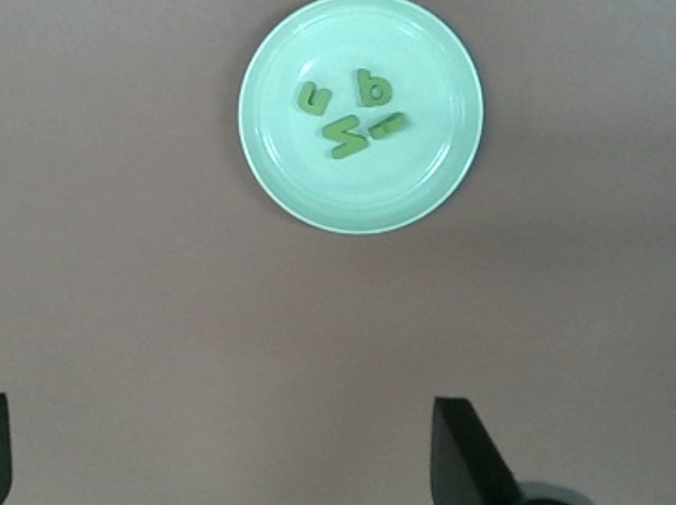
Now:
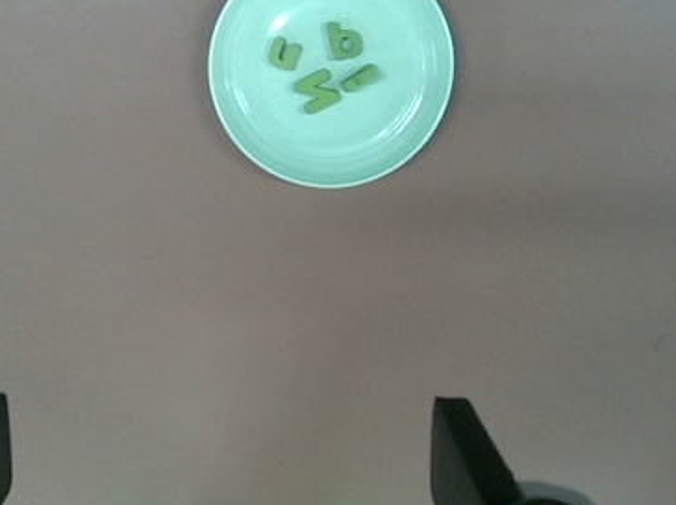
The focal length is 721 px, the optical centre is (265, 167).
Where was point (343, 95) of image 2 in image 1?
[371, 141]
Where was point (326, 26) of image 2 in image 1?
[357, 73]
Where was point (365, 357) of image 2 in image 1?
[382, 405]
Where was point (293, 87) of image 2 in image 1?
[321, 132]
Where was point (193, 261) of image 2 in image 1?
[213, 301]
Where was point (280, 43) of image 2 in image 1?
[310, 88]
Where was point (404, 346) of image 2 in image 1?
[422, 395]
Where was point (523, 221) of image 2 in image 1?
[545, 272]
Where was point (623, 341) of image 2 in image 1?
[641, 397]
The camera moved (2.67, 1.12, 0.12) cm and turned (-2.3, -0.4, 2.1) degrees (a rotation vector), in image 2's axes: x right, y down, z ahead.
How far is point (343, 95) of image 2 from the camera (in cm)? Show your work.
Match in image 1: (371, 141)
Lens distortion: small
Corrected for the turn = (371, 141) rotated by (2.3, 0.4, -2.1) degrees = (375, 108)
Shift in x = 375 - 343 = 32 px
Pixels from centre = 375 - 265 = 110 px
Depth = (focal length * move right - pixels from centre * move ahead) / shift = (721 * 2.67 - 110 * 0.12) / 32 = (1925.07 - 13.2) / 32 = 1911.87 / 32 = 59.7 cm
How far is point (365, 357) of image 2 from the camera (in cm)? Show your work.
Match in image 1: (382, 405)
Lens distortion: small
Corrected for the turn = (382, 405) rotated by (2.3, 0.4, -2.1) degrees = (394, 369)
Shift in x = 394 - 365 = 29 px
Pixels from centre = 394 - 265 = 129 px
Depth = (focal length * move right - pixels from centre * move ahead) / shift = (721 * 2.67 - 129 * 0.12) / 29 = (1925.07 - 15.48) / 29 = 1909.59 / 29 = 65.8 cm
